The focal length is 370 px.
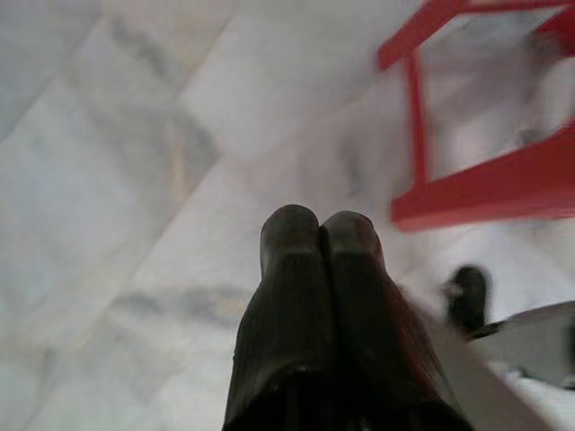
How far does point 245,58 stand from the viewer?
2.161 feet

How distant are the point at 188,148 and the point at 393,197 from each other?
0.378m

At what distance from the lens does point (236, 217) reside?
0.652 meters

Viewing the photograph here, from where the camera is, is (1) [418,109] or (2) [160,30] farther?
(2) [160,30]

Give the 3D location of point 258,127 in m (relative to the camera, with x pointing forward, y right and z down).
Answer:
(0.655, -0.057, -0.157)

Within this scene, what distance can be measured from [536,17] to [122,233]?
86.2cm

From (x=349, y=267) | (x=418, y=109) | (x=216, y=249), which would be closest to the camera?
(x=349, y=267)

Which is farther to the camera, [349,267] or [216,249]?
[216,249]

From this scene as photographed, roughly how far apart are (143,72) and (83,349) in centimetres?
50.9

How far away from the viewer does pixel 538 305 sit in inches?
25.58

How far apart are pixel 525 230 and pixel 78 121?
0.833 m

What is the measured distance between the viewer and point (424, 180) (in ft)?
1.707

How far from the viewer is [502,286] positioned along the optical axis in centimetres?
64.9

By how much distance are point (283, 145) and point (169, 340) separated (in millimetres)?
403

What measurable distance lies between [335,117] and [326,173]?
10.3 centimetres

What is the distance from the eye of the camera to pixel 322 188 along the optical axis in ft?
2.138

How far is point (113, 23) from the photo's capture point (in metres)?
0.666

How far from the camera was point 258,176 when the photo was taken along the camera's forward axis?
65.3 centimetres

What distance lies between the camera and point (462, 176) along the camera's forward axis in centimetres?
44.0

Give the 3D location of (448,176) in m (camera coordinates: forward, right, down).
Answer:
(0.468, 0.204, -0.050)

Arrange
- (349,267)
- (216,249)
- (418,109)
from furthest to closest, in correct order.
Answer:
1. (216,249)
2. (418,109)
3. (349,267)

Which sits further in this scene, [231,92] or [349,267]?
[231,92]

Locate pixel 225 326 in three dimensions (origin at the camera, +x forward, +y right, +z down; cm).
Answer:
(64.6, -11.4, 19.7)
